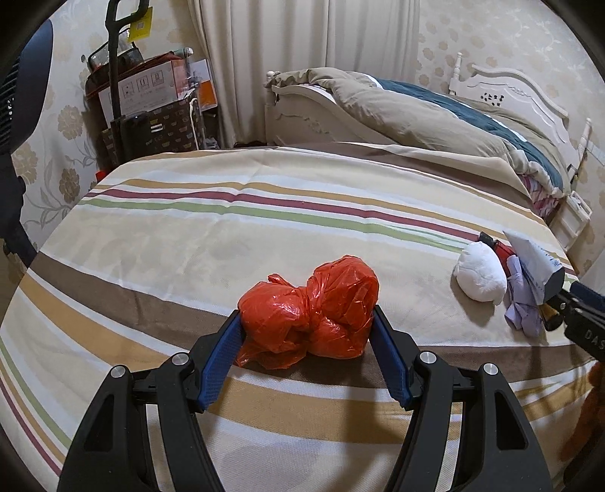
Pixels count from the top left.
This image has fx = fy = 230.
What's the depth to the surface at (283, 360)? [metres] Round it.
About 0.11 metres.

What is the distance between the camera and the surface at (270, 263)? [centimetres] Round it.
About 16 centimetres.

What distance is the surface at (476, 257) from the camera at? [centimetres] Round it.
About 14 centimetres.

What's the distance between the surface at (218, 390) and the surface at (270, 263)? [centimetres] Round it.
About 10 centimetres.

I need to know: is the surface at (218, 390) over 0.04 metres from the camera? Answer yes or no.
Yes.

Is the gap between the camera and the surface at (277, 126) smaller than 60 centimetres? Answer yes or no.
No.

